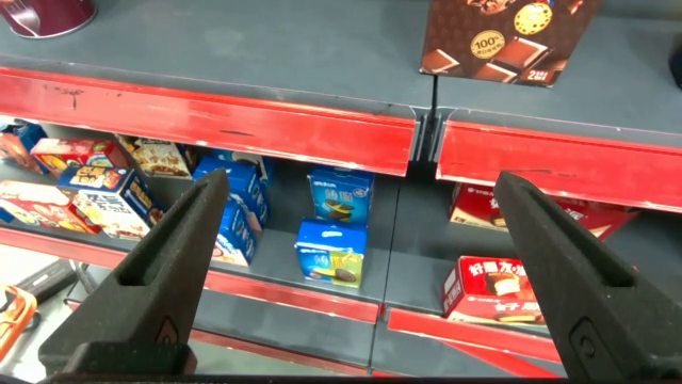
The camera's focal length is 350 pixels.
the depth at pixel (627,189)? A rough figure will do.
Looking through the camera, pixel (627,189) is about 22 centimetres away.

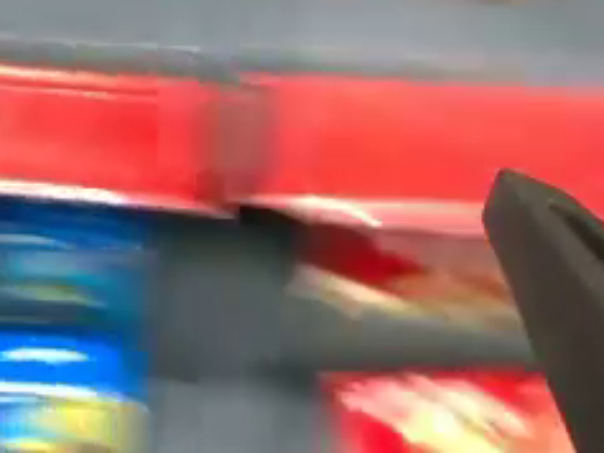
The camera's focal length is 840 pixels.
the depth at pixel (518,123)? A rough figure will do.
Looking through the camera, pixel (518,123) is about 25 centimetres away.

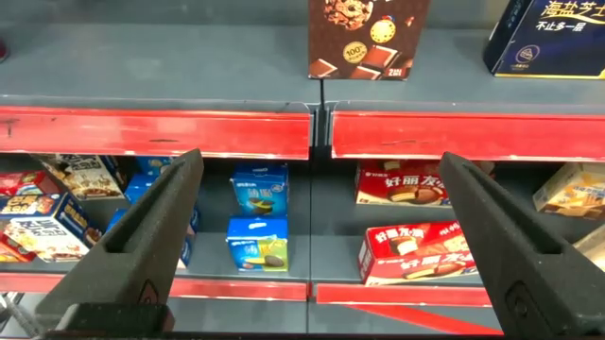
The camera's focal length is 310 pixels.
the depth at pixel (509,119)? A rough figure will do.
Looking through the camera, pixel (509,119) is about 25 centimetres away.

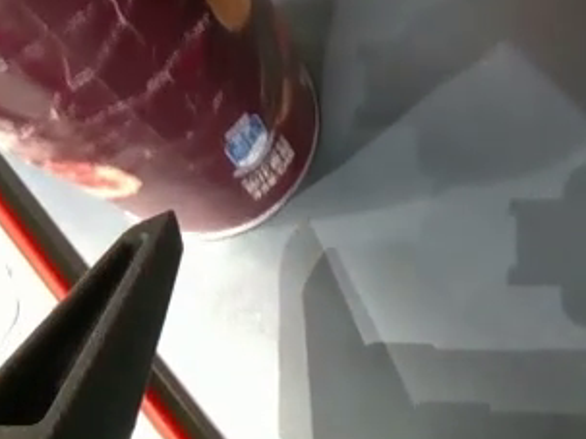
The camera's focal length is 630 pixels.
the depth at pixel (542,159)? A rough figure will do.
Looking through the camera, pixel (542,159) is about 19 centimetres away.

